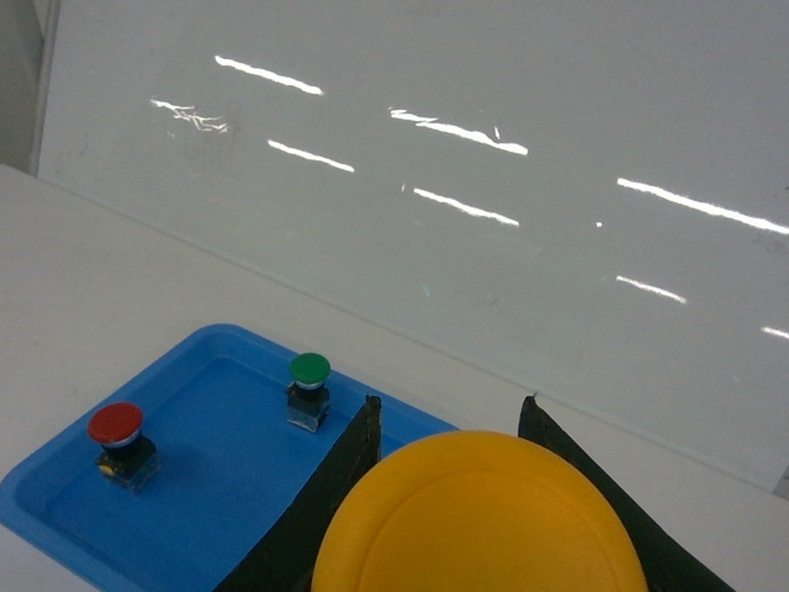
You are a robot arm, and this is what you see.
For the yellow cap at (466, 511), the stationary target, which direction must the shallow blue tray at (237, 463) be moved horizontally in the image?
Answer: right
In the photo, does the red button lie right or left of the yellow cap at (466, 511)?
Answer: left
Assess: is the red button too wide for a finger spread of 9 centimeters?
Answer: no
Can you tell whether the yellow cap at (466, 511) is farther from the camera or closer to it than the red button?
Answer: closer
The yellow cap at (466, 511) stays put while the shallow blue tray at (237, 463) is moved to it. Is that move closer to the camera or farther from the camera?
Answer: closer
